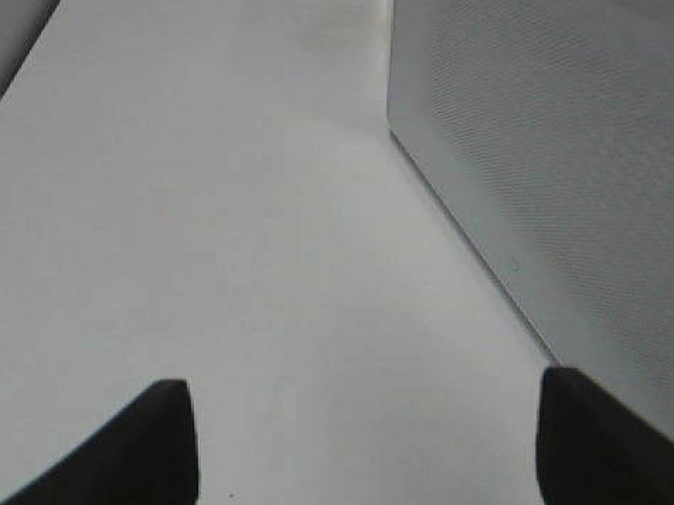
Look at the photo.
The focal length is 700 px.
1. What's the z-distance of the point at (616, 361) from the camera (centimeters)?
35.2 centimeters
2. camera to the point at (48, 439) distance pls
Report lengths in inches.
15.3 inches
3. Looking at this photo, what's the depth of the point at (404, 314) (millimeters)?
439 millimeters
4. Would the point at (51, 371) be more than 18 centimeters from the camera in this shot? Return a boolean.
true
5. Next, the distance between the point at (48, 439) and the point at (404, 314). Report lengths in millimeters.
213 millimeters
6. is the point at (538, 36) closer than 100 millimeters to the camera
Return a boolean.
false
